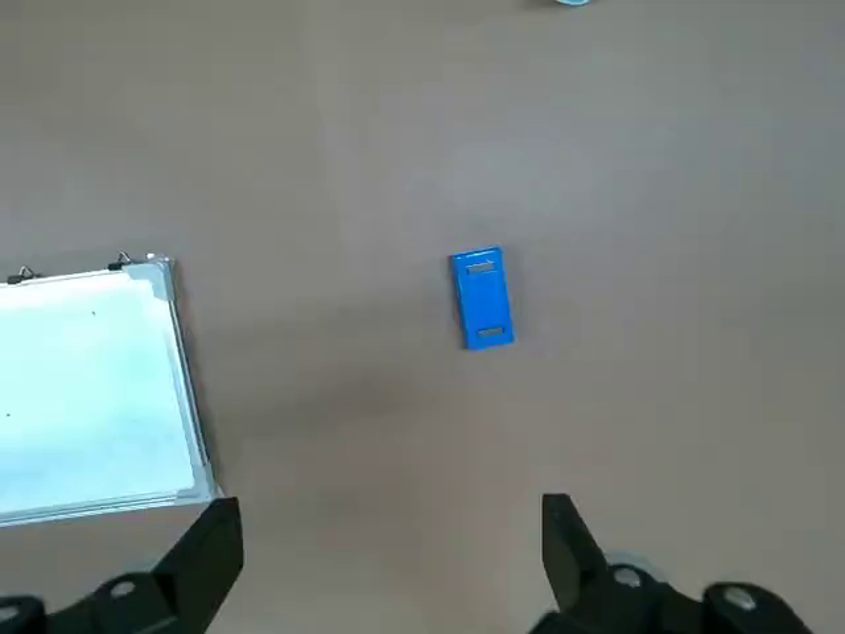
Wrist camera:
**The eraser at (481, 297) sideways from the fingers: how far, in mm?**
70 right

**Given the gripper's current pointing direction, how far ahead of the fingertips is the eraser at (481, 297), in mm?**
415

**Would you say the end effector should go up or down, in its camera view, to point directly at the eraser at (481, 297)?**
up

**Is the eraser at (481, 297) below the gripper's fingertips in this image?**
no

